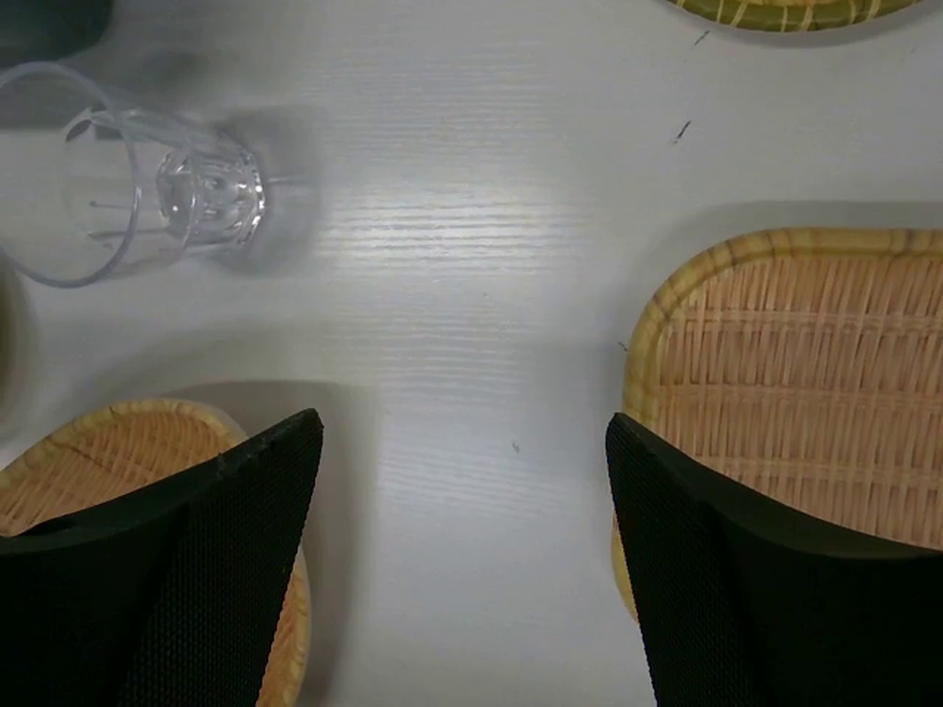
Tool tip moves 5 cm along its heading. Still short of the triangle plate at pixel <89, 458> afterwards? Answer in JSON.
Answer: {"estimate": true}
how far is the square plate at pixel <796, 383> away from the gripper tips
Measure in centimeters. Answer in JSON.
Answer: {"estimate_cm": 15.8}
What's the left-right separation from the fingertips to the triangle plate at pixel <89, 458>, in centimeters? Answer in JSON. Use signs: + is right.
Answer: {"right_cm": -22.2}
